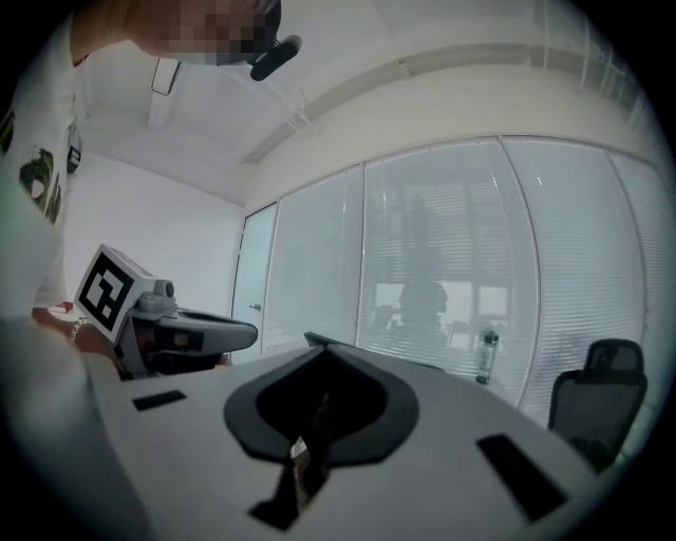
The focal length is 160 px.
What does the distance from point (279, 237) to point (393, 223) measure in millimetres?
1207

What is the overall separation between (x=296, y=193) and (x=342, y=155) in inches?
25.17

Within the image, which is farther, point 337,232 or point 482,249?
point 337,232

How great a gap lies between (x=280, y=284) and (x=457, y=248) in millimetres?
1470

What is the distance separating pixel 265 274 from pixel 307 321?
82.0 centimetres

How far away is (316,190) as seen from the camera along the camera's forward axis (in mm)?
1460

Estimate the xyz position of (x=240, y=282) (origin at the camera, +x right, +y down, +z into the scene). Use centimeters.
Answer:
(-136.2, 19.1, 210.6)

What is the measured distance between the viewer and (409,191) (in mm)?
946

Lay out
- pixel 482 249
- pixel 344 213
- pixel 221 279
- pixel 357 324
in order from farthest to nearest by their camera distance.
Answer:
pixel 221 279 → pixel 344 213 → pixel 357 324 → pixel 482 249

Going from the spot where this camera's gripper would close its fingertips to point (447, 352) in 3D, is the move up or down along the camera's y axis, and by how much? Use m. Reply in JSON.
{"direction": "down", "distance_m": 0.381}

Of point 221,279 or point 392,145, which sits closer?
point 392,145

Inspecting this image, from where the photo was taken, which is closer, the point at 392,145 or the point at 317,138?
the point at 392,145

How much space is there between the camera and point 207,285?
6.198ft

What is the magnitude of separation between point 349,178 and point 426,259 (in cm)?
93.3

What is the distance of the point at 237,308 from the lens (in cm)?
205.9

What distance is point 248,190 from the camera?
2.44 m

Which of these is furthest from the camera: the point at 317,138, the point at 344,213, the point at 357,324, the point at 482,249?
the point at 317,138

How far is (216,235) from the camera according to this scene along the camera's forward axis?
199.6 centimetres

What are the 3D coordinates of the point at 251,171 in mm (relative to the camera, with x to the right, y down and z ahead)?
(-1519, -1795, 2470)

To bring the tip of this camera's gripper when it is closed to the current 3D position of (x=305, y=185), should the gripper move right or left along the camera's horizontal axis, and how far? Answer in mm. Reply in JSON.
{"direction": "left", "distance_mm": 299}

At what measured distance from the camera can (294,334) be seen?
1321mm

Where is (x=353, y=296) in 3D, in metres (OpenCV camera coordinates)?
(0.125, 0.183, 1.065)

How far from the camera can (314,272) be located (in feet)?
4.27

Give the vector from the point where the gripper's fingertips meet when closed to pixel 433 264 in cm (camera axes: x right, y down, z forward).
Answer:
(55.6, -7.9, 69.8)

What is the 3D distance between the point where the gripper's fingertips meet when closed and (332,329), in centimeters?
107.5

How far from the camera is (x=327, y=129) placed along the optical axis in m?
1.53

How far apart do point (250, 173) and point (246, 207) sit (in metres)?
0.72
